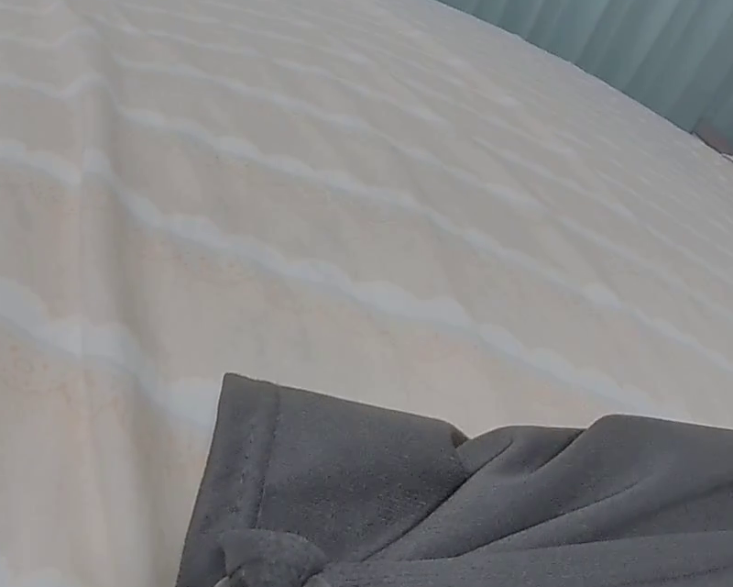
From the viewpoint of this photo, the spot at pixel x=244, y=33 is 40 centimeters away.
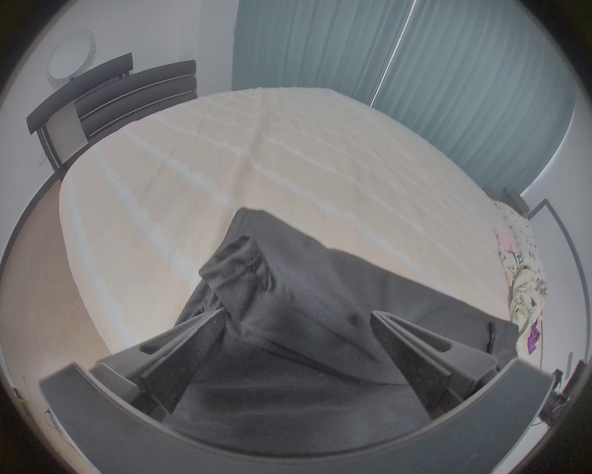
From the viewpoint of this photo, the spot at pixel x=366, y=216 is 20 centimeters away.
